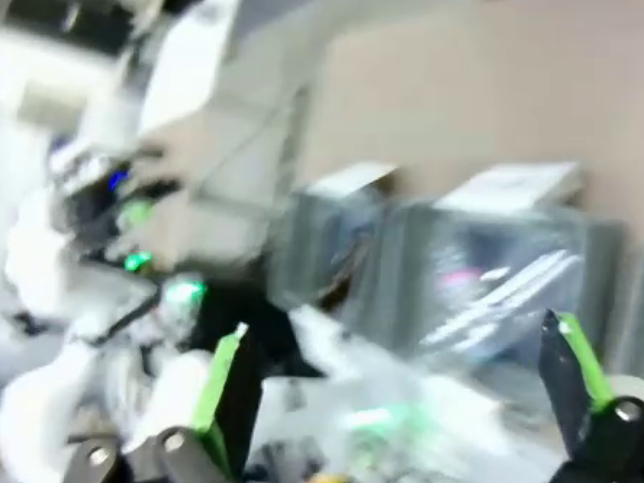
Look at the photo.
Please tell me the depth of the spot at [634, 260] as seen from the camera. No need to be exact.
496 mm

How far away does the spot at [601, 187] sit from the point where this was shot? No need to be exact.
544 mm

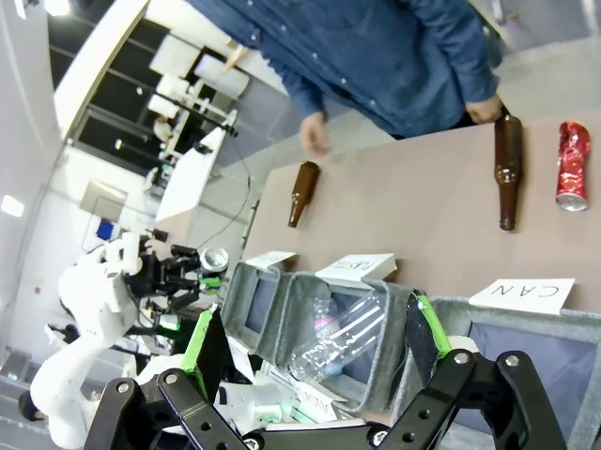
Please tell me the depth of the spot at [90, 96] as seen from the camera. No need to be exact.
4725 mm

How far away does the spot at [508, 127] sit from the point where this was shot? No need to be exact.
470 mm

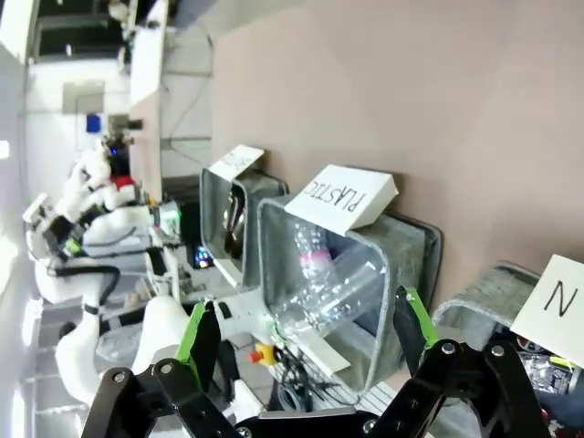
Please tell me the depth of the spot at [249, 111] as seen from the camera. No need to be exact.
735 mm

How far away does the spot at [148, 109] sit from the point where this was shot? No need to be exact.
1640 mm

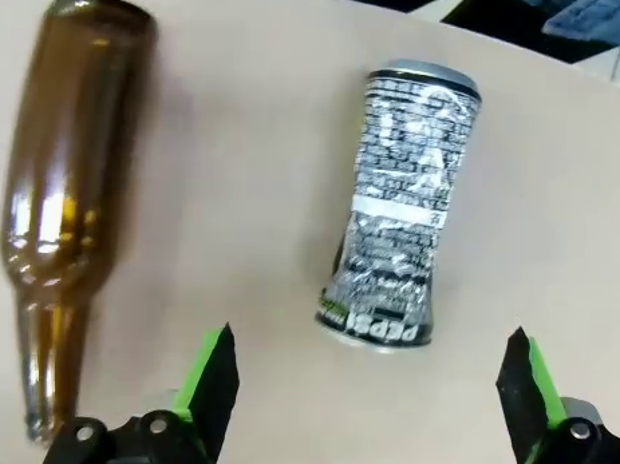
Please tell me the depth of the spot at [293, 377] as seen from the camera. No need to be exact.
231 mm

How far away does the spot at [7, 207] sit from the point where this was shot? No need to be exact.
171 mm

